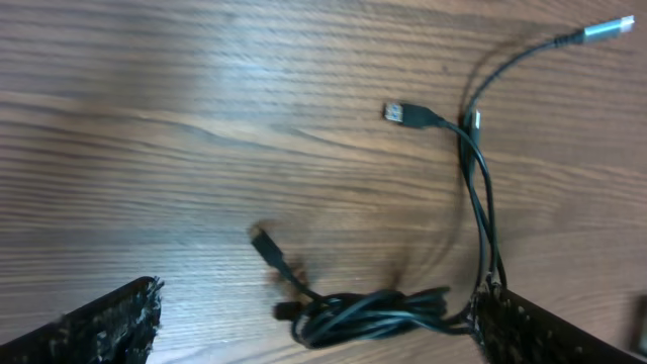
The side of the gripper that the silver-tipped plug seen at (610, 29) is on is the right.
Moving straight along its axis, the tool tip reaches the level of the silver-tipped plug seen at (610, 29) after 11 in.
